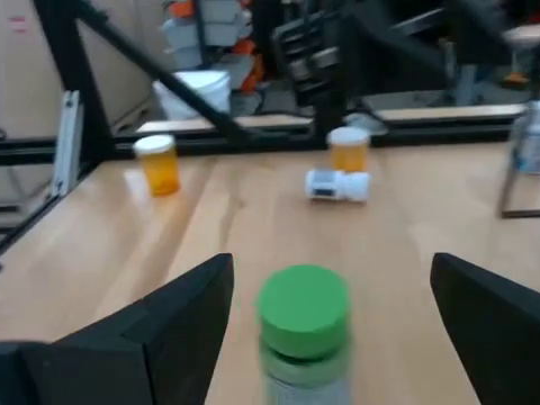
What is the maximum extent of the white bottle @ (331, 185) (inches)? I'd guess 2.8 inches.
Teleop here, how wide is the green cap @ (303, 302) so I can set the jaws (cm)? Roughly 4.0 centimeters.
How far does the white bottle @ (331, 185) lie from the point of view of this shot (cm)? 40.8 centimeters, roughly.
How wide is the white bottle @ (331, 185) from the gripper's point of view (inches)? The white bottle @ (331, 185): about 1.2 inches.
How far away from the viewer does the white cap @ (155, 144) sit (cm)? 43.6 centimeters.
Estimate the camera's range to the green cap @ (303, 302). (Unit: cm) It's roughly 16.8 centimeters from the lens.
